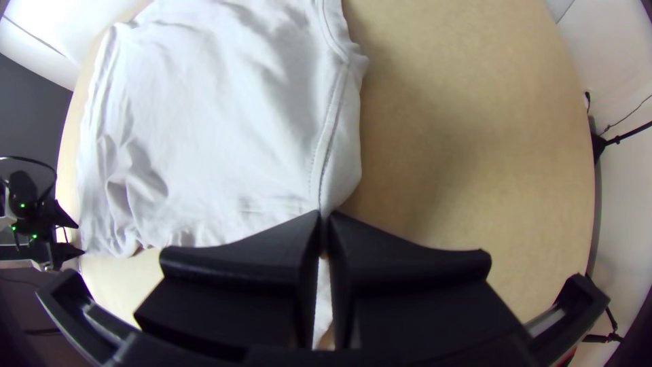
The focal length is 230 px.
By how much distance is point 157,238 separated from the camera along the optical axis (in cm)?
17.3

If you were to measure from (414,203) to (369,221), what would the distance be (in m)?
0.040

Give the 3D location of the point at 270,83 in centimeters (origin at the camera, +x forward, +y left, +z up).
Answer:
(17.9, 4.4, 5.7)

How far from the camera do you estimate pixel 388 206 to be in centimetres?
18.2

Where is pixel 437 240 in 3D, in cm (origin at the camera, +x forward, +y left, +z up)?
(16.8, -9.3, -7.1)

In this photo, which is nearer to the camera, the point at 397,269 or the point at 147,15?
the point at 397,269

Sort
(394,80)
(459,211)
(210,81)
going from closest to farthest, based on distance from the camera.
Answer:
(459,211) → (394,80) → (210,81)

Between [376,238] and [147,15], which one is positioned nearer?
[376,238]

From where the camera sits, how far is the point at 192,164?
220 millimetres

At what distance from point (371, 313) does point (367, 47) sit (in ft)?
0.745

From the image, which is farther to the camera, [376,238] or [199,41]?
[199,41]

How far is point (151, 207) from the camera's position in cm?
18.8

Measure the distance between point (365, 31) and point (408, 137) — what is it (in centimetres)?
12.2

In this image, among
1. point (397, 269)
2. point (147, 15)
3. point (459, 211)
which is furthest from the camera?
point (147, 15)

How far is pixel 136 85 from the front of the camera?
0.283 m

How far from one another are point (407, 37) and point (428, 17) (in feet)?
0.149

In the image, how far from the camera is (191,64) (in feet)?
0.833

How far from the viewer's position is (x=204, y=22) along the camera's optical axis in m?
0.268

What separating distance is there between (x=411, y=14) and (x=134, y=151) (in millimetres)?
375

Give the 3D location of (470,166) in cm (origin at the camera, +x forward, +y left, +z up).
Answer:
(17.4, -12.6, -1.0)

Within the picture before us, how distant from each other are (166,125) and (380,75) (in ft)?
0.848

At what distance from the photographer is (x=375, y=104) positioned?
0.660 feet

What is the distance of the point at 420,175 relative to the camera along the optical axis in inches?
7.17
